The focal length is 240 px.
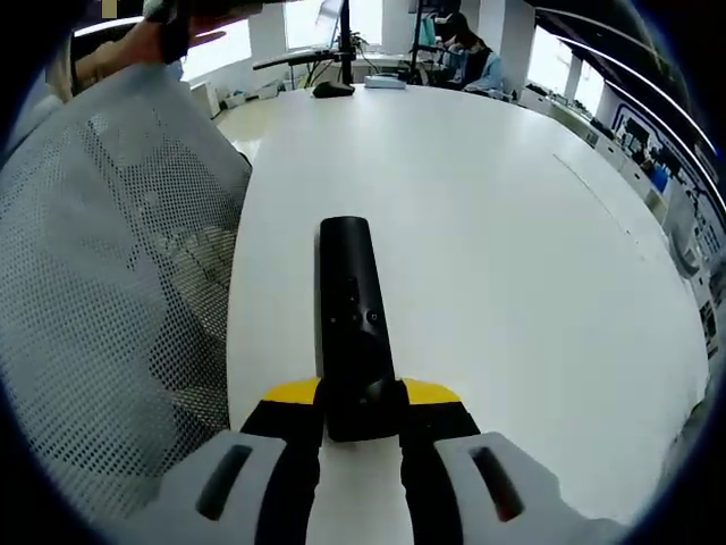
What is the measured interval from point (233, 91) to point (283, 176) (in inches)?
189.75

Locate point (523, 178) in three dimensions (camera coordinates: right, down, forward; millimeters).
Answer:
(226, -132, 259)

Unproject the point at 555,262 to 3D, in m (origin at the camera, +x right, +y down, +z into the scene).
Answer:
(0.187, -0.010, 0.175)

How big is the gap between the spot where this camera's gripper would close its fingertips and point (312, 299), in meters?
0.065

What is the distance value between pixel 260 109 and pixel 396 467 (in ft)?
13.412

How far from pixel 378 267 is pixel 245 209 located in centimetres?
14.6

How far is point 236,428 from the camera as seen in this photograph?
0.104m

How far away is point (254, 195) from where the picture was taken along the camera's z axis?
22.5 cm

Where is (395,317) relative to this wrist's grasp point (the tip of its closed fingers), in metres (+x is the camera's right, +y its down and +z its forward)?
(0.010, -0.028, 0.022)

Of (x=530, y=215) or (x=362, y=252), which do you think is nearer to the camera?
(x=362, y=252)

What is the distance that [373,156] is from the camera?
0.875ft

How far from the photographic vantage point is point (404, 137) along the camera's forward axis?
0.303 m

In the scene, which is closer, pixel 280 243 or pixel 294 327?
pixel 294 327

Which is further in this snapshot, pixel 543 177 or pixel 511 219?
pixel 543 177

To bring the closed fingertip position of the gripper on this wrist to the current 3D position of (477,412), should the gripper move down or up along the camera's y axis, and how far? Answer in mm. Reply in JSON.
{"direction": "down", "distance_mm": 27}

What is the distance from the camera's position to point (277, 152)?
0.923 feet

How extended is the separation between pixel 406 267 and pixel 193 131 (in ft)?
0.863

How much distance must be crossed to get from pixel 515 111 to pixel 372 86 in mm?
500

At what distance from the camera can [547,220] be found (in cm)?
20.9

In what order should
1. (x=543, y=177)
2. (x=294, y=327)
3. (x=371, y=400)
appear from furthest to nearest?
(x=543, y=177), (x=294, y=327), (x=371, y=400)

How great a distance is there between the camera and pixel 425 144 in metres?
0.292

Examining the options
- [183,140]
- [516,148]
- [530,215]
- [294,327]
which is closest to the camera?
[294,327]

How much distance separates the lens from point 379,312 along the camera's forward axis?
13.7cm

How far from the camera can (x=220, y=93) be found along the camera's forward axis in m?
2.918

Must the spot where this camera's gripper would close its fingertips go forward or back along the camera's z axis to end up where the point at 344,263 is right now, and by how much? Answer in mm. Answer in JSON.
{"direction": "forward", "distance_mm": 24}

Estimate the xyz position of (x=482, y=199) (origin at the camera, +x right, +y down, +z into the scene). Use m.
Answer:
(0.129, -0.079, 0.223)

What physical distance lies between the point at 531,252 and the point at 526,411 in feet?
0.464
